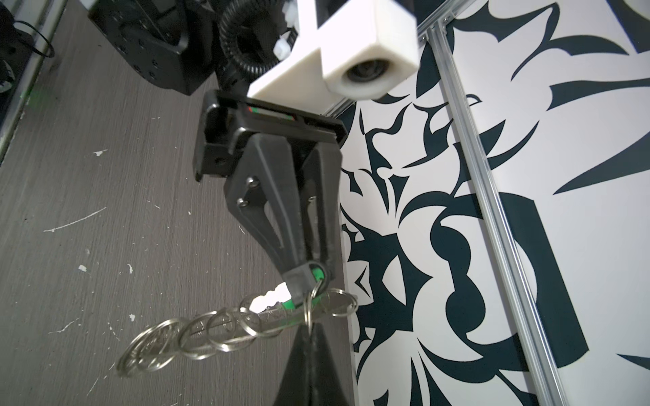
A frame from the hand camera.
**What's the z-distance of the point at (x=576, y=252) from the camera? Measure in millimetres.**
367 millimetres

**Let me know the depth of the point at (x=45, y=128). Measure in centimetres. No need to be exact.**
38 centimetres

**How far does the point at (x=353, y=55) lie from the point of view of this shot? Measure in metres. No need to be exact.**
0.08 metres

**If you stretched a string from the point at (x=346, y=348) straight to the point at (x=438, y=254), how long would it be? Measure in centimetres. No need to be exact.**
35 centimetres

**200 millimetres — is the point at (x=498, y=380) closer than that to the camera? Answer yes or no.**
no

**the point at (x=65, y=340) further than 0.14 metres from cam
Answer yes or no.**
yes

